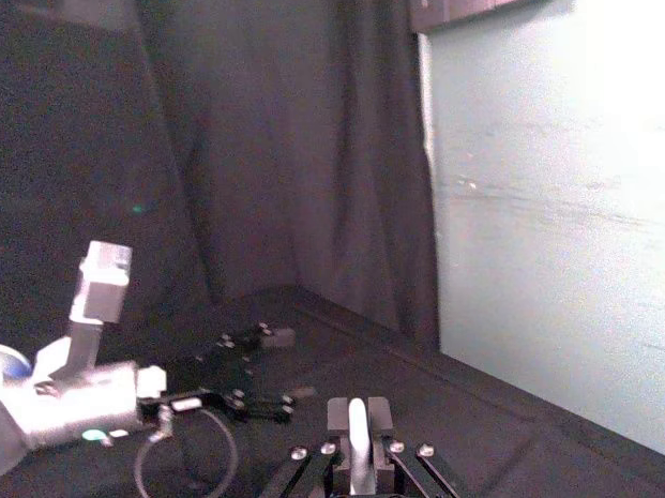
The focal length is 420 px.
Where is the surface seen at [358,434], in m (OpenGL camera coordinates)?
(0.009, -0.061, -0.139)

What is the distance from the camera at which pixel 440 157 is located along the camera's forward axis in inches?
34.41

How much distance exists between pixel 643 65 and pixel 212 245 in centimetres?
73.7

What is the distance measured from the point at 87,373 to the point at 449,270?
29.52 inches

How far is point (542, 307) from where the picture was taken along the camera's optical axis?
0.776 meters

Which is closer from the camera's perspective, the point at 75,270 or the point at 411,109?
the point at 75,270

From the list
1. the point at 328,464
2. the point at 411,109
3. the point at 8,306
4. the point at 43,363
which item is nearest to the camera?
the point at 328,464

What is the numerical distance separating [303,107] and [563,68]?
439 millimetres

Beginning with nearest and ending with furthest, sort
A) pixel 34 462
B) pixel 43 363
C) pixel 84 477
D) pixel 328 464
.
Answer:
pixel 328 464 < pixel 43 363 < pixel 84 477 < pixel 34 462

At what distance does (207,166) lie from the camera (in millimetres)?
769

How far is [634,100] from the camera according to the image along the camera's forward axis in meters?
0.587

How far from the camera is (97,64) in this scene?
64.2cm

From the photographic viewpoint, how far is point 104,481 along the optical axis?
432 millimetres

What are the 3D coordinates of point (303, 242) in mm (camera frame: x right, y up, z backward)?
(-61, 13, -900)

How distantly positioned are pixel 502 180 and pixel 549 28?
0.249m

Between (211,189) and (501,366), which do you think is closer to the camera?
(211,189)

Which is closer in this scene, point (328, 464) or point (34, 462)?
point (328, 464)

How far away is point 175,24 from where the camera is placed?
26.63 inches

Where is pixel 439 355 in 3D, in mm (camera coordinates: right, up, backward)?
(147, -146, -579)

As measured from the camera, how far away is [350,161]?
0.862 metres

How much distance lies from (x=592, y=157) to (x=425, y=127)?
0.316 metres

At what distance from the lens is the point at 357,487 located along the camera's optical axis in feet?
0.447

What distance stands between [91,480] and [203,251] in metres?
0.444
